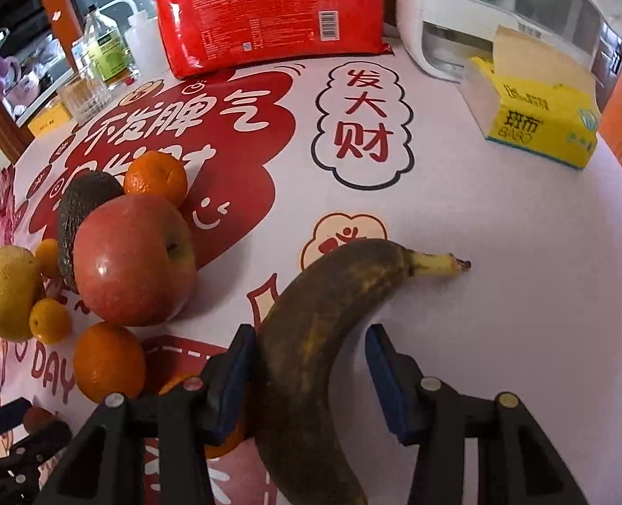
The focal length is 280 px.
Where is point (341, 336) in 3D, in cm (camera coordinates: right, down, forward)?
(1.2, 3.3, 10.5)

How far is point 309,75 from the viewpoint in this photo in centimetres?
26.2

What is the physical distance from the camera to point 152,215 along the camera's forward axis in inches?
4.16

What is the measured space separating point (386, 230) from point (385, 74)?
0.716ft

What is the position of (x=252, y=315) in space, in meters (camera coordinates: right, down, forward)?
(-0.030, 0.032, 0.137)

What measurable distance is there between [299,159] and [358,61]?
206mm

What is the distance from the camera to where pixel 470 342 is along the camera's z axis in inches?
4.72

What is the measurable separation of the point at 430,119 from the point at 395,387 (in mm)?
225

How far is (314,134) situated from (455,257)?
0.139 m

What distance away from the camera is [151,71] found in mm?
332

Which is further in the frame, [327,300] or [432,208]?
[432,208]

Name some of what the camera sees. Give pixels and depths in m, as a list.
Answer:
- banana (310,355): 0.097 m

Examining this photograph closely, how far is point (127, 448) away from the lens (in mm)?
49

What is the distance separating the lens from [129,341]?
10.7cm

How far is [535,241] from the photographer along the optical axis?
5.70 inches

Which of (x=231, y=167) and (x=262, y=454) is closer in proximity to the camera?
(x=262, y=454)

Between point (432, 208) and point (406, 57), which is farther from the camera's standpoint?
point (406, 57)

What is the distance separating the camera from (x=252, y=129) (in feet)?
0.705
